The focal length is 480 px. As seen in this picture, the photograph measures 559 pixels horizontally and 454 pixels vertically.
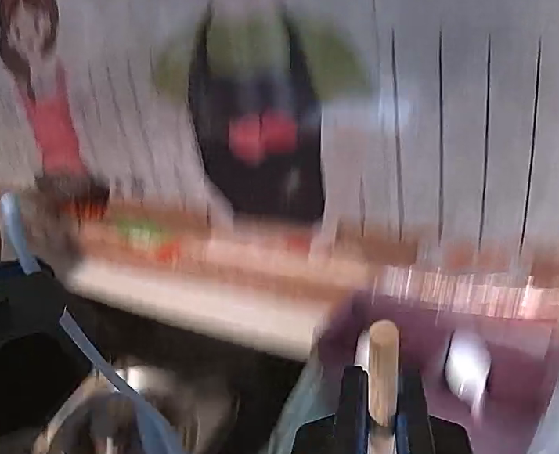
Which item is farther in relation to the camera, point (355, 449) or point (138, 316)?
point (138, 316)

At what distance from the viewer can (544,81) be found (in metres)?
0.329

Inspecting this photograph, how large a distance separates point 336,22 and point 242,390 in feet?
1.204

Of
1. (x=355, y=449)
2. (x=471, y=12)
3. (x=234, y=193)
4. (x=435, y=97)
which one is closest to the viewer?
(x=355, y=449)

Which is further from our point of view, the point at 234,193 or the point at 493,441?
the point at 234,193

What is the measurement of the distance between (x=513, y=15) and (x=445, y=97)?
0.094m

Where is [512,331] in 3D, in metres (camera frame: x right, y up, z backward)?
(0.182, -0.083, -0.341)

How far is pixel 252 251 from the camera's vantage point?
1.956 ft

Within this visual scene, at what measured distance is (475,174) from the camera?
40.3cm

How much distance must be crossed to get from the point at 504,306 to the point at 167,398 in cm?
36.8

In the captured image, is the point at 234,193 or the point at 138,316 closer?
the point at 234,193

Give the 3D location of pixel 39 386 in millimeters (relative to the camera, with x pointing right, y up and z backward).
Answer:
(-315, -191, -538)

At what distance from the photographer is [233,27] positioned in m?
0.447

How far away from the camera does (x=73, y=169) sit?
70.6 cm

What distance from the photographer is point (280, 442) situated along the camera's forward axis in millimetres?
403

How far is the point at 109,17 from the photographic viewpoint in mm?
518

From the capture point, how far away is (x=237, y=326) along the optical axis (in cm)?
56.9

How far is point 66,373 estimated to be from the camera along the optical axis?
547mm

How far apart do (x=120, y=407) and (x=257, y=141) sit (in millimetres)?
307

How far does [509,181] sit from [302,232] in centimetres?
23.7

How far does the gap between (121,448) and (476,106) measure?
1.462 ft

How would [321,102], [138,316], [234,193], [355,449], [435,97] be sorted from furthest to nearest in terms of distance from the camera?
[138,316] → [234,193] → [321,102] → [435,97] → [355,449]

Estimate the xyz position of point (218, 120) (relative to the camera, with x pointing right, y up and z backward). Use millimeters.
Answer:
(-69, 115, -517)
